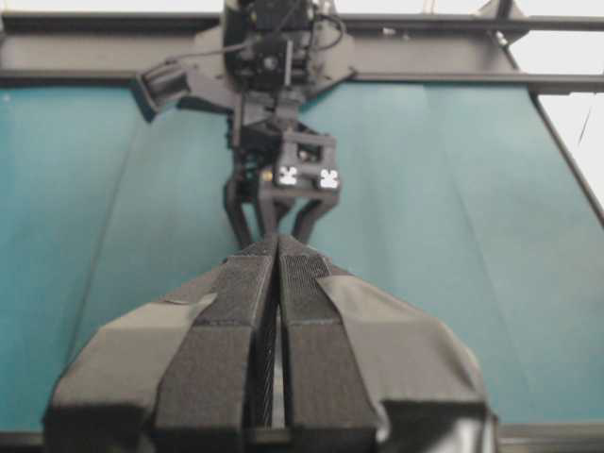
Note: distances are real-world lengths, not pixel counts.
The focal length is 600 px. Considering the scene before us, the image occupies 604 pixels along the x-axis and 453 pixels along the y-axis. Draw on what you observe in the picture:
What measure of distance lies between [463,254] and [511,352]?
97 mm

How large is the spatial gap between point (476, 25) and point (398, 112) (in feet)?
0.81

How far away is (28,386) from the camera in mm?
394

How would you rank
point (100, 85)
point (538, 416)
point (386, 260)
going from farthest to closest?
1. point (100, 85)
2. point (386, 260)
3. point (538, 416)

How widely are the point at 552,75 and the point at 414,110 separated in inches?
7.41

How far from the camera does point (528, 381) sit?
399 millimetres

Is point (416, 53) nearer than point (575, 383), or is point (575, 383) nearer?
point (575, 383)

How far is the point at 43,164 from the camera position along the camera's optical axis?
0.57m

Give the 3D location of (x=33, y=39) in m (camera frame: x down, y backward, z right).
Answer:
(-0.239, -0.779, -0.336)

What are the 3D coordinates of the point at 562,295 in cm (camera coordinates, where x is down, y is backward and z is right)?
(5.6, -45.7, 20.6)

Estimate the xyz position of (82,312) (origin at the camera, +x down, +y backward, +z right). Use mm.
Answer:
(66, -441, -153)

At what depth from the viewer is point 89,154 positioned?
23.18 inches

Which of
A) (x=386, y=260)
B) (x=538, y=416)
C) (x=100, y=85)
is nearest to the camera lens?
(x=538, y=416)

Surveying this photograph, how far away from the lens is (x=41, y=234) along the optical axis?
502 mm

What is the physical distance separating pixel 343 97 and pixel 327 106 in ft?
0.09

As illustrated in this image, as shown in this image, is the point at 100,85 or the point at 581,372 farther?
the point at 100,85

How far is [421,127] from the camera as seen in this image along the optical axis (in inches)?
24.65

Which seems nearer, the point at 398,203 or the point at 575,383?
the point at 575,383

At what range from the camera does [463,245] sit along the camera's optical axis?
49.6cm

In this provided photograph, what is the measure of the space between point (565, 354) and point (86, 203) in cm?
40.6

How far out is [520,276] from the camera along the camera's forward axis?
0.47m

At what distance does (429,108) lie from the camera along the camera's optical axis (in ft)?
2.15

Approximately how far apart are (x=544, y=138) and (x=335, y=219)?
0.841 ft
